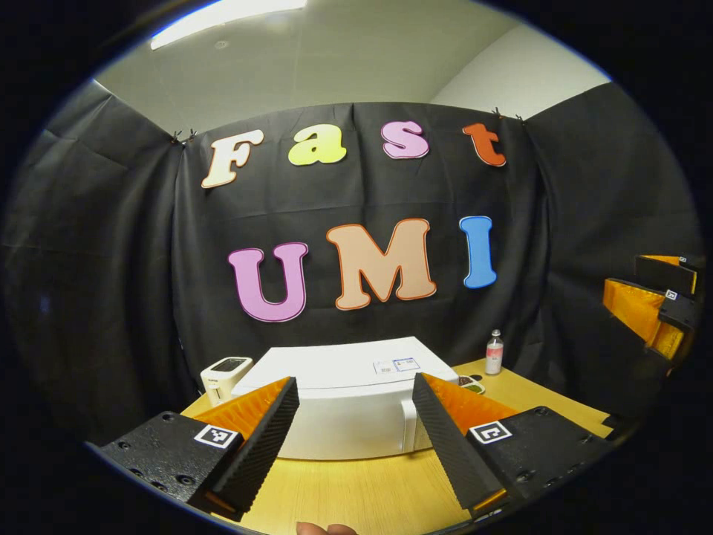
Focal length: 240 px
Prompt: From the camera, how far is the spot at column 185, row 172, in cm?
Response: 77.0

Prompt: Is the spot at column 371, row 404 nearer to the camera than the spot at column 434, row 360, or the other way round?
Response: spot at column 371, row 404

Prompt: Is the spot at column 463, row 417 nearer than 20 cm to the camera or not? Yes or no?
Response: yes

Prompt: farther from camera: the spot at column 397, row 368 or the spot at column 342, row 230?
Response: spot at column 342, row 230

